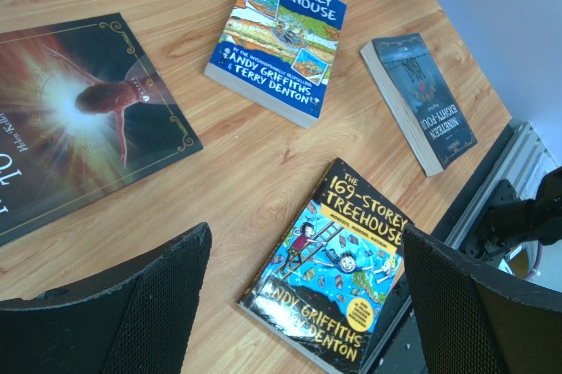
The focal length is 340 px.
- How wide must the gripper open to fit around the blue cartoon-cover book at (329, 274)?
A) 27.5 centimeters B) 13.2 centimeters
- B) 13.2 centimeters
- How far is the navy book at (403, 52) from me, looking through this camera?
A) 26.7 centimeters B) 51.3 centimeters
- B) 51.3 centimeters
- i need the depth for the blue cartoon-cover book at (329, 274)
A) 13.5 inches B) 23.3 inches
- A) 13.5 inches
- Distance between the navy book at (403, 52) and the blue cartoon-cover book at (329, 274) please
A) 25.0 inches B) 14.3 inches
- B) 14.3 inches
